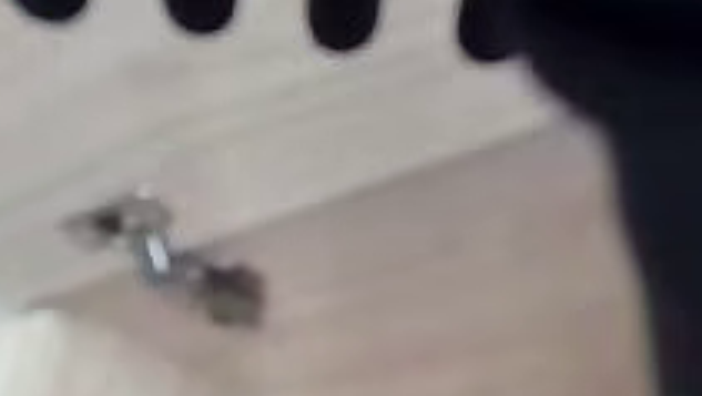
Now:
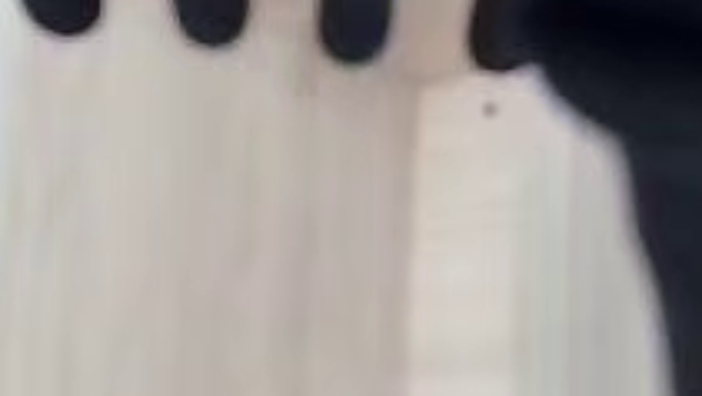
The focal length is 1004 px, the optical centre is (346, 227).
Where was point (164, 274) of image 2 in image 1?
out of view
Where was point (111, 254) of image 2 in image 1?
out of view
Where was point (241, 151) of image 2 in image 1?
out of view
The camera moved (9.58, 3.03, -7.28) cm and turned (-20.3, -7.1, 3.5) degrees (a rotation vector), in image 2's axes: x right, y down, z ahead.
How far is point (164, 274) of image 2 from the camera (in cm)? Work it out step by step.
Same point in image 1: out of view, so can't triangulate
Depth: about 64.0 cm
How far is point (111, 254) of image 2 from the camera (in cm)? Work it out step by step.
Same point in image 1: out of view, so can't triangulate
Depth: about 61.7 cm
